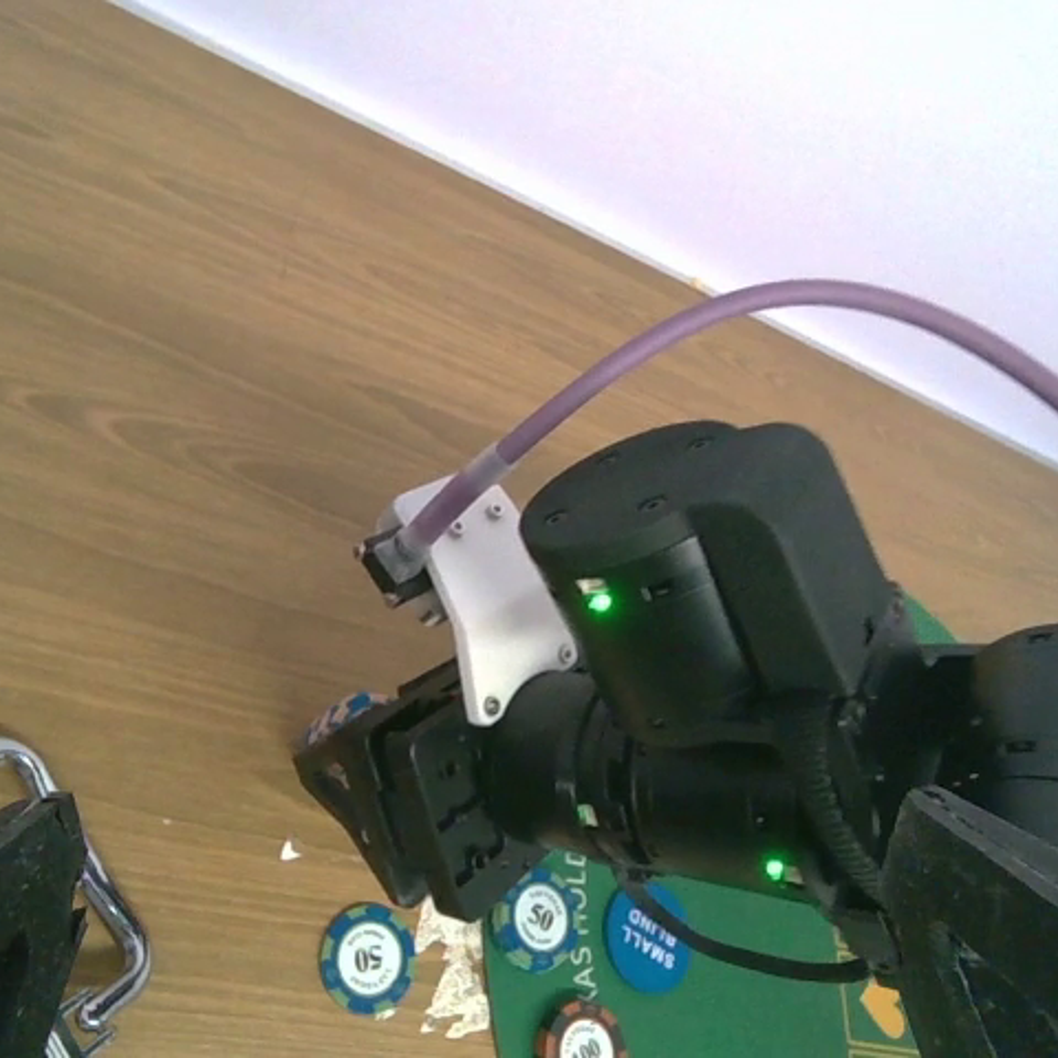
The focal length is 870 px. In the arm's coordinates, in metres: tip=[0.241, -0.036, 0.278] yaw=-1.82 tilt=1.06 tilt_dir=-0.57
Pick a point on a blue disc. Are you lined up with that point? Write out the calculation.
Blue disc: at (649, 957)
Spot straight below the gripper: (121, 979)
Error right in the picture ≈ 0.231 m
Error up in the picture ≈ 0.013 m
Picture right, in the arm's axes = (cos(yaw), sin(yaw)) = (cos(-1.82), sin(-1.82)) = (-0.247, -0.969)
Picture up, in the arm's axes = (-sin(yaw), cos(yaw)) = (0.969, -0.247)
Move = error right × picture right + error up × picture up = 0.231 × (-0.247, -0.969) + 0.013 × (0.969, -0.247) = (-0.044, -0.227) m
Goal = tip + move = (0.241, -0.036) + (-0.044, -0.227) = (0.197, -0.263) m
Distance to move = √((-0.044)² + (-0.227)²) = 0.231 m
Lined up (within 0.02 m)? 0.231 ≥ 0.02, so no
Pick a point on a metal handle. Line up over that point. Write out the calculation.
Metal handle: at (91, 1008)
Spot straight below the gripper: (121, 979)
Error right in the picture ≈ -0.008 m
Error up in the picture ≈ -0.009 m
Picture right, in the arm's axes = (cos(yaw), sin(yaw)) = (cos(-1.82), sin(-1.82)) = (-0.247, -0.969)
Picture up, in the arm's axes = (-sin(yaw), cos(yaw)) = (0.969, -0.247)
Move = error right × picture right + error up × picture up = -0.008 × (-0.247, -0.969) + (-0.009) × (0.969, -0.247) = (-0.007, 0.010) m
Goal = tip + move = (0.241, -0.036) + (-0.007, 0.010) = (0.234, -0.026) m
Distance to move = √((-0.007)² + 0.010²) = 0.012 m
Lined up before the move (within 0.02 m)? 0.012 < 0.02, so yes
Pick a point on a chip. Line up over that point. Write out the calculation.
Chip: at (366, 953)
Spot straight below the gripper: (121, 979)
Error right in the picture ≈ 0.093 m
Error up in the picture ≈ 0.012 m
Picture right, in the arm's axes = (cos(yaw), sin(yaw)) = (cos(-1.82), sin(-1.82)) = (-0.247, -0.969)
Picture up, in the arm's axes = (-sin(yaw), cos(yaw)) = (0.969, -0.247)
Move = error right × picture right + error up × picture up = 0.093 × (-0.247, -0.969) + 0.012 × (0.969, -0.247) = (-0.011, -0.093) m
Goal = tip + move = (0.241, -0.036) + (-0.011, -0.093) = (0.230, -0.129) m
Distance to move = √((-0.011)² + (-0.093)²) = 0.094 m
Lined up before the move (within 0.02 m)? 0.094 ≥ 0.02, so no
